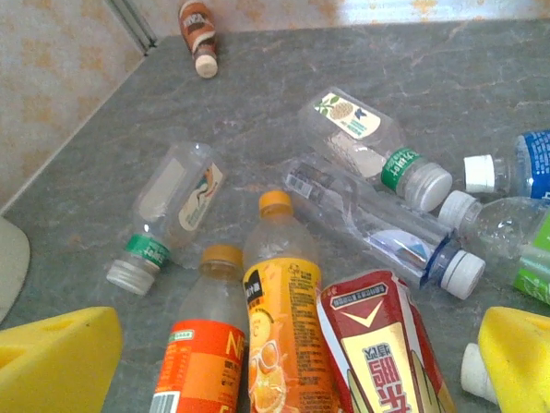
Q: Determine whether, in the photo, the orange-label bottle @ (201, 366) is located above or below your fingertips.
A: below
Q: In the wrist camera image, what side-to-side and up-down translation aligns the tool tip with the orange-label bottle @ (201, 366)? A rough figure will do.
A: 67 millimetres to the left and 144 millimetres down
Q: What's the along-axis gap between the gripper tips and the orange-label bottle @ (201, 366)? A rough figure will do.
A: 99 millimetres
